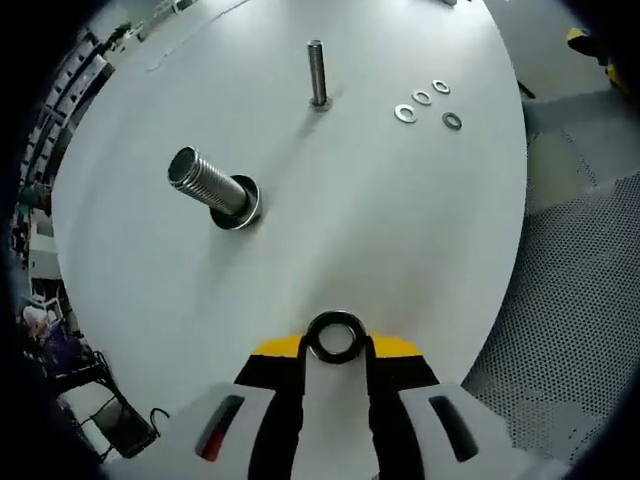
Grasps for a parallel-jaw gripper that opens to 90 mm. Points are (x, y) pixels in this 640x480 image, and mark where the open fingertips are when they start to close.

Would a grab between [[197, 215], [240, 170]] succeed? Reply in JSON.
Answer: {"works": true}

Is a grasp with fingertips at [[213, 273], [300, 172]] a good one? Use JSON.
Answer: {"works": false, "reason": "misses"}

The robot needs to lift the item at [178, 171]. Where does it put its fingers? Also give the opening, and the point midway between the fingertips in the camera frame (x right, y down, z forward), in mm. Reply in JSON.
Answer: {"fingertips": [[197, 223], [239, 159]], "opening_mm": 41, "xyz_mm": [-61, -27, 98]}

